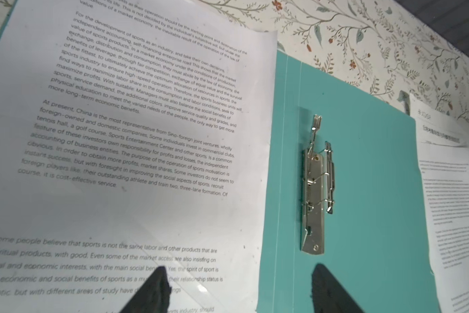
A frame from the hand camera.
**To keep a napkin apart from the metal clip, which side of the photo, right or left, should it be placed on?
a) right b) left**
b

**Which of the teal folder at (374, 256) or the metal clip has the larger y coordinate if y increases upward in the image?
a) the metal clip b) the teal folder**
a

